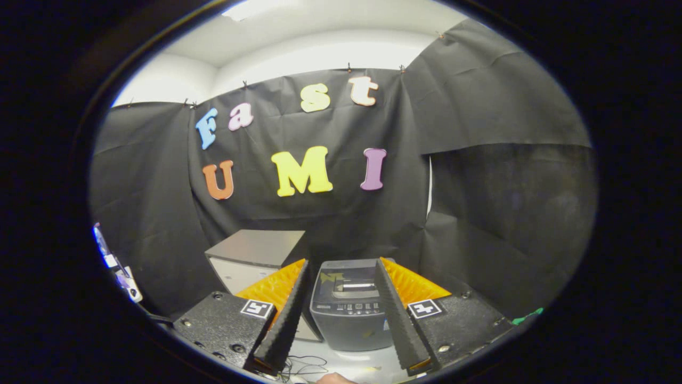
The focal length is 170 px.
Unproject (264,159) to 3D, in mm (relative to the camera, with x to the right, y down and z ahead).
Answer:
(-470, -258, 900)

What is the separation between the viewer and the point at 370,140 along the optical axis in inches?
35.16

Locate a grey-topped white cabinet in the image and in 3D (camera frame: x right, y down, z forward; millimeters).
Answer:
(256, 256), at (-310, 226, 516)

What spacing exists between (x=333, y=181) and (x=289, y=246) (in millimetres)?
509

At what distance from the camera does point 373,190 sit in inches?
40.51

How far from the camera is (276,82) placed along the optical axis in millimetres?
795

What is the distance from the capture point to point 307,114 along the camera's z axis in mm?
846

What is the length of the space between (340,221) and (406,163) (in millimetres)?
571

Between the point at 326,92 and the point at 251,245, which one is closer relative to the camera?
the point at 251,245

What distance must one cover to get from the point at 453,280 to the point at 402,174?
78.1cm

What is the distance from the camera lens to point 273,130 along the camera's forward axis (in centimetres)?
86.6

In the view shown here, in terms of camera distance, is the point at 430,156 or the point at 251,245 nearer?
the point at 251,245

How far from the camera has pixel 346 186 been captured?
1002 millimetres

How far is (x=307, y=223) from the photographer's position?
3.575ft

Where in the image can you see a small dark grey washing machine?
(349, 306)

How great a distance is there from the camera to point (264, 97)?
0.820 meters

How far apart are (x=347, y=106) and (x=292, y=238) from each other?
810mm

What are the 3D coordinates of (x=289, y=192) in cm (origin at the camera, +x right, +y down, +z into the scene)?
(-33.1, -4.2, 98.6)
